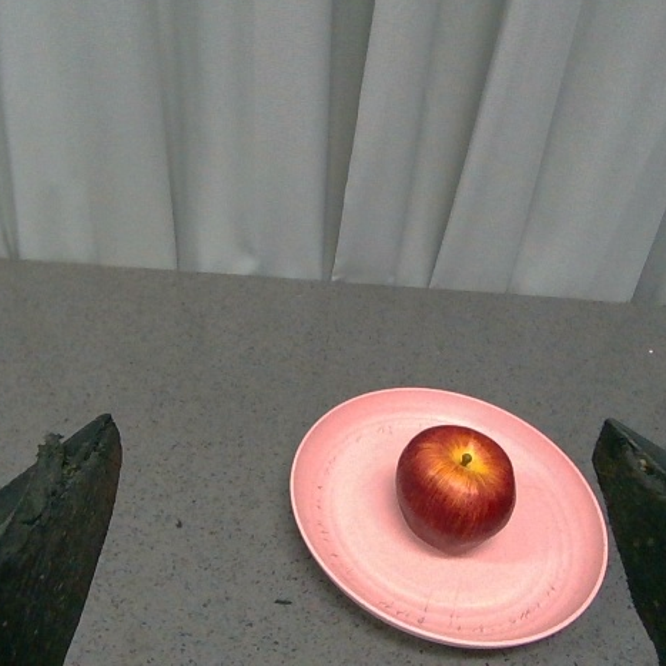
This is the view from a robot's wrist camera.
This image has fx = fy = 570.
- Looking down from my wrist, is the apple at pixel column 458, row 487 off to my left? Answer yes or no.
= no
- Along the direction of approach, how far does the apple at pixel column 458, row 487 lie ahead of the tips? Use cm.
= 18.7
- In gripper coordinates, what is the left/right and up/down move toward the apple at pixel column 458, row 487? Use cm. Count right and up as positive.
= 9.2, -20.1
